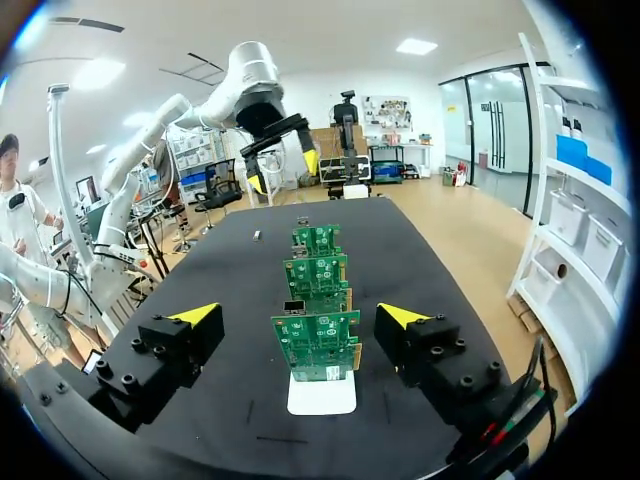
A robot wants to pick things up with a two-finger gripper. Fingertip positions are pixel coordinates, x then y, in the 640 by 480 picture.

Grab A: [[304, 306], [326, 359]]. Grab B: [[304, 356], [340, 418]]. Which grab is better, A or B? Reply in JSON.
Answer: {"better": "A", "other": "misses"}

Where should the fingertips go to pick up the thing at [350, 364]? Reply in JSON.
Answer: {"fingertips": [[266, 331], [373, 332]]}

